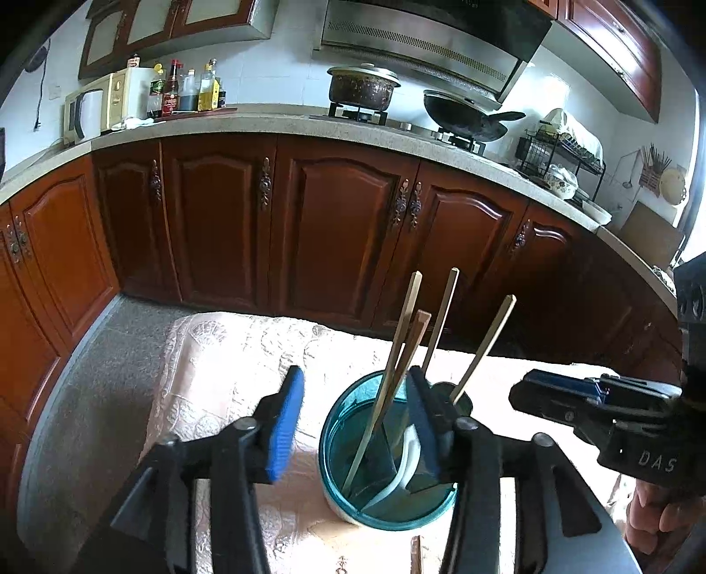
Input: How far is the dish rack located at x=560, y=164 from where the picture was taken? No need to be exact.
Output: 0.96 m.
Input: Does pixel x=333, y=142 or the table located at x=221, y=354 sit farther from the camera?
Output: Pixel x=333, y=142.
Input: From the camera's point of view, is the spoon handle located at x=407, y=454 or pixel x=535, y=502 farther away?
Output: The spoon handle located at x=407, y=454.
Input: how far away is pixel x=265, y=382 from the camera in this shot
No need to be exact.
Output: 0.30 m.
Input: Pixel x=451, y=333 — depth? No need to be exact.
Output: 1.10 m.
